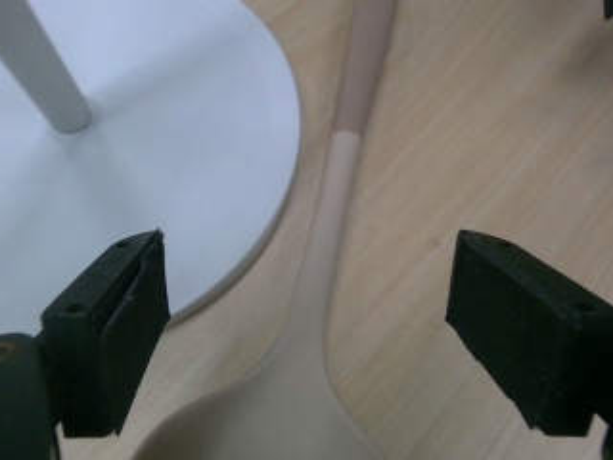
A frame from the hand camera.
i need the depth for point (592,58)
23.6cm

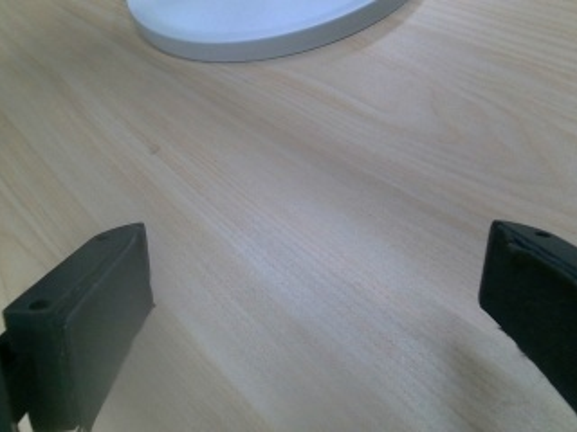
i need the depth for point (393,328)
12.4cm

